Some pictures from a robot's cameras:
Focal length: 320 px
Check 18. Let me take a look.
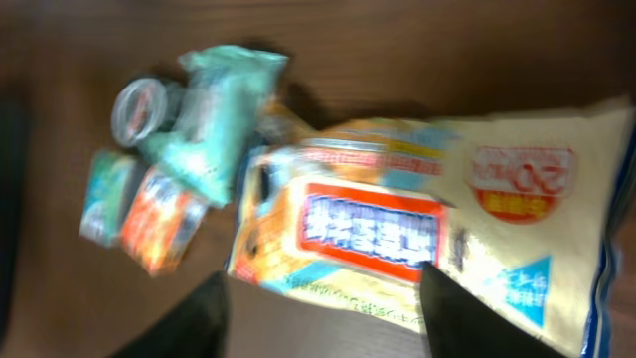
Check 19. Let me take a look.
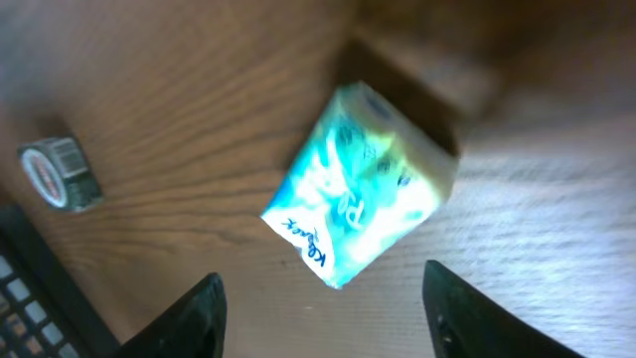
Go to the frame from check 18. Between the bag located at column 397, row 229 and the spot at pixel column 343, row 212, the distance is 0.030m.
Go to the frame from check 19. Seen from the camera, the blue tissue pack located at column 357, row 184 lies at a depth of 0.108m.
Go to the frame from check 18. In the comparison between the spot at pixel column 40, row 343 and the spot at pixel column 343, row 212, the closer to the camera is the spot at pixel column 343, row 212.
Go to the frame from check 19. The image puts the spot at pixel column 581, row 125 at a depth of 0.098m.
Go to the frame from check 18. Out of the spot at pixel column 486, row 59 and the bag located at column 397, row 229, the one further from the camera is the spot at pixel column 486, row 59.
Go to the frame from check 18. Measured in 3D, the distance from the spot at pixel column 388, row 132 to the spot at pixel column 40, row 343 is 0.448m.
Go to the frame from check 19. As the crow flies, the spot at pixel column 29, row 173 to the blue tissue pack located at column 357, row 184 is 0.324m.
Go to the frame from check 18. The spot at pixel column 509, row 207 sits 0.135m from the camera.
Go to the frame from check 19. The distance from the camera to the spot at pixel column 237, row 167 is 0.185m.
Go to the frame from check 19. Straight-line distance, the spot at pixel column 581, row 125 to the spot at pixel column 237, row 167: 0.154m.
